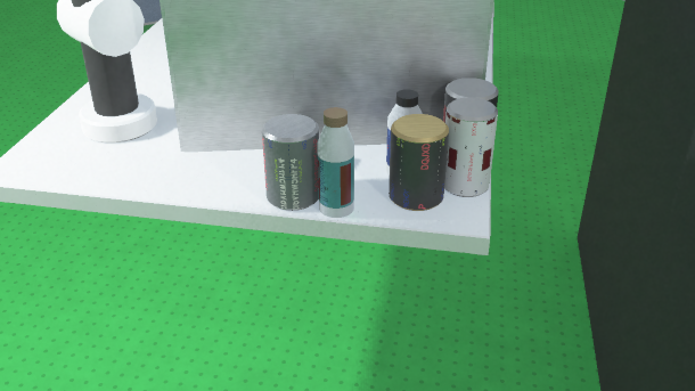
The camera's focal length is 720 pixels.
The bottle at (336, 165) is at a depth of 89.4 centimetres.
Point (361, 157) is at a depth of 106.6 centimetres.
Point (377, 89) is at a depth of 104.7 centimetres.
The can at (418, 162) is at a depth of 90.5 centimetres.
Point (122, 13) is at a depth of 101.9 centimetres.
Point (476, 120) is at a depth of 91.0 centimetres.
